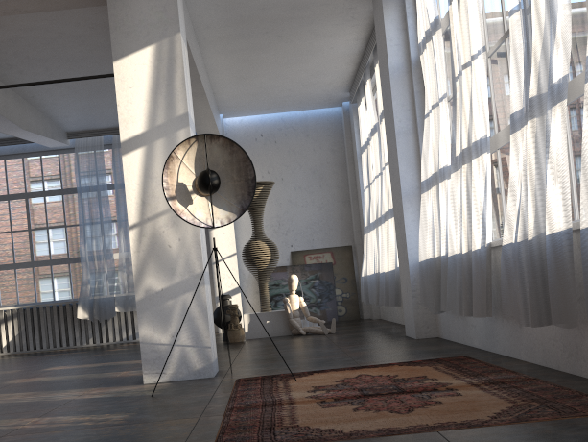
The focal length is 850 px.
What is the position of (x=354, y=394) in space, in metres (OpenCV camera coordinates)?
(0.35, 1.02, 4.94)

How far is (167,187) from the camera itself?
6501 mm

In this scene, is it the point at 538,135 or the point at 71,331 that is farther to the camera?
the point at 71,331

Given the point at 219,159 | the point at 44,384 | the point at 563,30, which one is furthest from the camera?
the point at 44,384

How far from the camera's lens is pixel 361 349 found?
27.6ft

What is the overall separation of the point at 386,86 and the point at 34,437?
20.7ft

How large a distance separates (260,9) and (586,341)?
6593mm

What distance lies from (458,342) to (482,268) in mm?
2137

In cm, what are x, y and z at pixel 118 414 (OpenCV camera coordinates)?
(-107, 118, 508)

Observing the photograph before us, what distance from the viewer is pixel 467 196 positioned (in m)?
6.53

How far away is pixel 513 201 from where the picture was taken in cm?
534

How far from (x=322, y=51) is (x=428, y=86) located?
4.10 m

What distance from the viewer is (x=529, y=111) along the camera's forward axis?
4.90 m

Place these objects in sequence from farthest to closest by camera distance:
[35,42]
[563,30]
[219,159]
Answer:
[35,42], [219,159], [563,30]

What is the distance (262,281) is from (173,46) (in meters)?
6.07

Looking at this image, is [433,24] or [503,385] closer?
[503,385]

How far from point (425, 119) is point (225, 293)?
25.3ft

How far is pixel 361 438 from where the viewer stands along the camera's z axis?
3525mm

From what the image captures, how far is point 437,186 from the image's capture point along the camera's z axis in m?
8.02

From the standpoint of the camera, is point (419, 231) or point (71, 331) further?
point (71, 331)

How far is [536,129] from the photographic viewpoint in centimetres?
486

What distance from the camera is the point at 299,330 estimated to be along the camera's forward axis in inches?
473

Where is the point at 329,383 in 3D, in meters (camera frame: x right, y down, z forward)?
(0.24, 1.08, 5.61)
